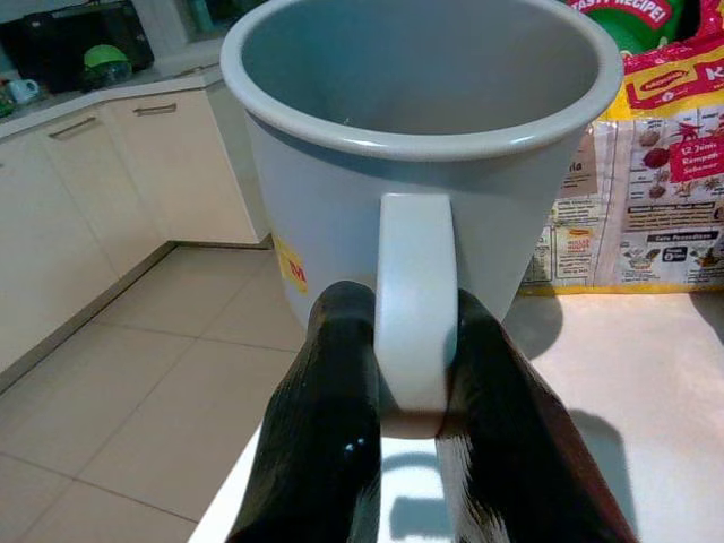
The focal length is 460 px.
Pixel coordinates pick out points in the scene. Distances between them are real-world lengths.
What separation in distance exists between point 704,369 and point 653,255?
0.064 meters

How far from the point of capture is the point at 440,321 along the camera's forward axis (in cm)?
7.3

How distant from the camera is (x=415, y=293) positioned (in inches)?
2.93

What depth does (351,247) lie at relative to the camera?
10.1cm

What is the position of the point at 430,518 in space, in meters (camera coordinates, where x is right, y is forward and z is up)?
(0.027, 0.190, -0.104)

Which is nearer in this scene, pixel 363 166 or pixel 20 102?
pixel 363 166

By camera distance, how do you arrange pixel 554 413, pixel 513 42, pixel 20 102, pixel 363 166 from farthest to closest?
pixel 20 102 > pixel 513 42 > pixel 363 166 > pixel 554 413

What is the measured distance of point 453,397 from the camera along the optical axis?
7.1cm

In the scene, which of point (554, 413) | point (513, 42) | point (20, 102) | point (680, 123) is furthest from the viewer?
point (20, 102)

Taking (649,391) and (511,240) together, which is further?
(649,391)

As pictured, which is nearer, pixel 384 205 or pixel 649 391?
pixel 384 205

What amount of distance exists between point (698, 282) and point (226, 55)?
273mm

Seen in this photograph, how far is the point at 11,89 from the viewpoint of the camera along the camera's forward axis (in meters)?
1.437

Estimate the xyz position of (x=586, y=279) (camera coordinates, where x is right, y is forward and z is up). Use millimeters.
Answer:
(132, 275, -8)

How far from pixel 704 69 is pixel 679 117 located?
0.094ft

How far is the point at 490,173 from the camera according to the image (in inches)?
3.31

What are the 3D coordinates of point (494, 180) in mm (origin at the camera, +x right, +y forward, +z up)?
(24, 86, 16)

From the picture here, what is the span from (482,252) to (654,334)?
0.643 feet

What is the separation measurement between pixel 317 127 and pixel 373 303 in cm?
3.3

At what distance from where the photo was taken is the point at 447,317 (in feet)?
0.241

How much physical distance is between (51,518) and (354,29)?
131.7 cm

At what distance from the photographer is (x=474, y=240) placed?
0.099m

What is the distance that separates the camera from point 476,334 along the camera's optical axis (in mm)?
73
